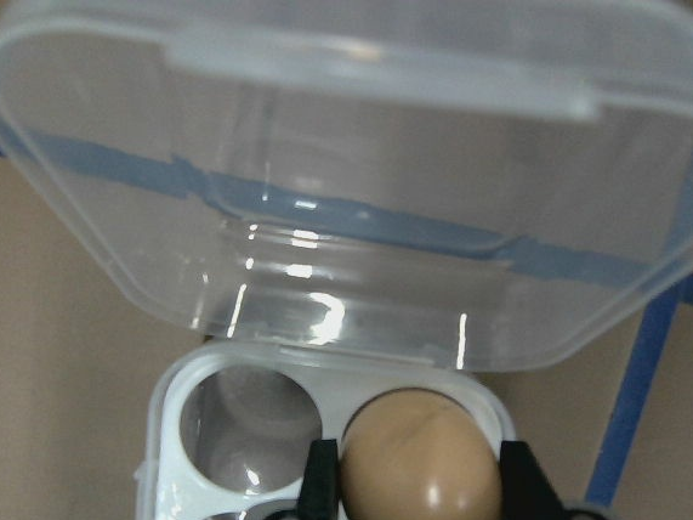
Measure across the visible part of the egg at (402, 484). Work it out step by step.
Actual size ≈ 3.8 cm
Edges: (341, 484), (500, 484)
Size in pixels = 500 − 341 = 159 px
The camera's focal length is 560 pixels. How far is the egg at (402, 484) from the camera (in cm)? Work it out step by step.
Depth = focal length × actual size / size in pixels = 560 × 3.8 / 159 = 13.4 cm
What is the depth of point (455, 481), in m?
0.126
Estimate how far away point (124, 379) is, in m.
0.187
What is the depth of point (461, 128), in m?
0.169
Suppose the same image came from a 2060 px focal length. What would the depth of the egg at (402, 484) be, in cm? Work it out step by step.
Depth = focal length × actual size / size in pixels = 2060 × 3.8 / 159 = 49.2 cm
